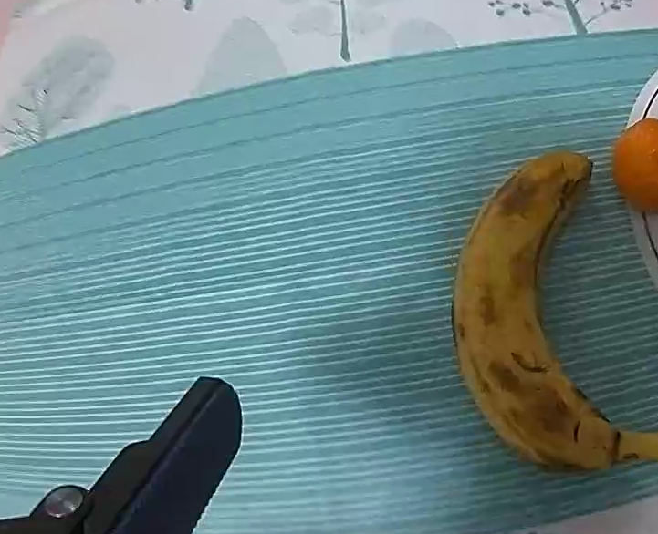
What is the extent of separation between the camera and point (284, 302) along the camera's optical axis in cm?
24.7

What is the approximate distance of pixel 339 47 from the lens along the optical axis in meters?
0.288

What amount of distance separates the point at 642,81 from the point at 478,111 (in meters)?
0.089

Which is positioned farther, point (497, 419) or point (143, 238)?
point (143, 238)

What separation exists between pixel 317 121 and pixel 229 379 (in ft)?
0.428

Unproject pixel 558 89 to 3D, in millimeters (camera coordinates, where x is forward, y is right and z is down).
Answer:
(251, 112, -88)

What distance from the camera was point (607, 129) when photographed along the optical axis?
23.9cm

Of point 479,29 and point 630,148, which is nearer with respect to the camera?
point 630,148

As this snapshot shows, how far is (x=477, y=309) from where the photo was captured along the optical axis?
19.7 centimetres

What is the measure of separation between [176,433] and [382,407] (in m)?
0.137

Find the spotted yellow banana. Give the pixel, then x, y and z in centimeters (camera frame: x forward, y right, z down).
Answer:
[523, 315], at (19.4, 7.0, 1.8)

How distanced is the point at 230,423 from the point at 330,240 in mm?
146

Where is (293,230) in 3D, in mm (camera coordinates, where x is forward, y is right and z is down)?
(258, -17, -17)

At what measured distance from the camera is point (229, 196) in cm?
27.1

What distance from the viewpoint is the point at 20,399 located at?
26.5 centimetres

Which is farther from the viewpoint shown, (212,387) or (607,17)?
(607,17)

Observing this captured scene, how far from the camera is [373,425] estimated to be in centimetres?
22.2

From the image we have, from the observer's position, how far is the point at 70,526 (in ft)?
0.242
